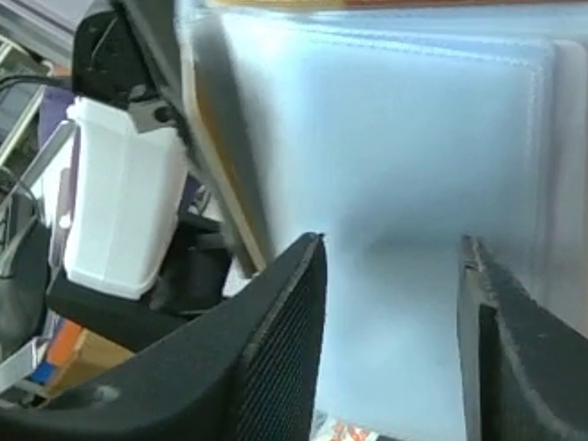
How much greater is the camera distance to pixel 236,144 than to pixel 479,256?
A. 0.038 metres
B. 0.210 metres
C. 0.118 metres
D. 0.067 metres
A

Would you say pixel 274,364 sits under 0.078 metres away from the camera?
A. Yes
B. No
B

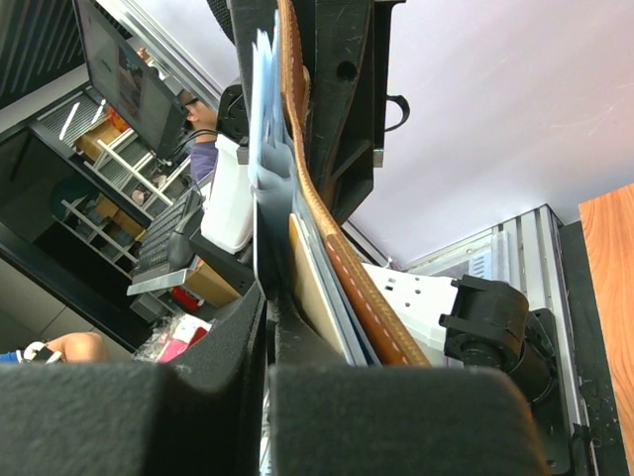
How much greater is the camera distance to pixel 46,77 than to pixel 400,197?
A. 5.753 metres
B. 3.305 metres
B

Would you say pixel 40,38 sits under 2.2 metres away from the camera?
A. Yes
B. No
B

